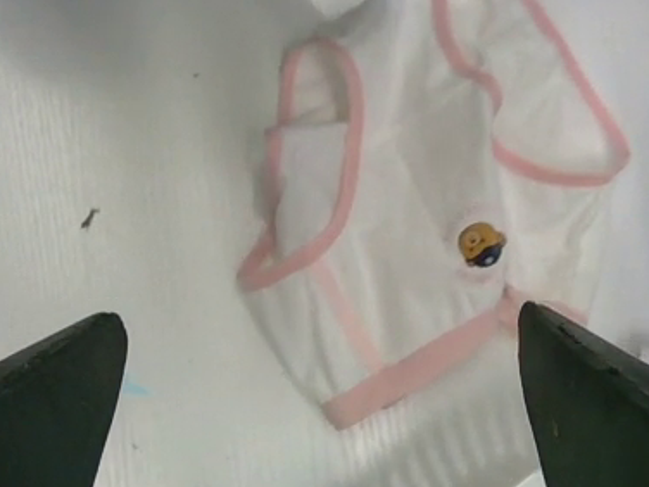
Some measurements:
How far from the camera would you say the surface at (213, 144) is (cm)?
approx. 35.8 cm
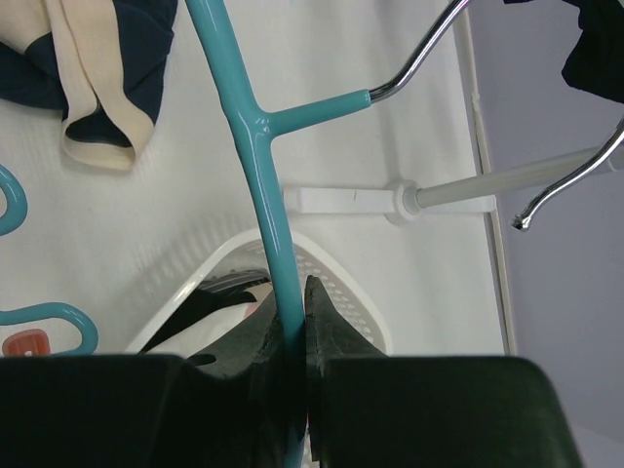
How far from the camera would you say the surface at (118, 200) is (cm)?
approx. 34.9 cm
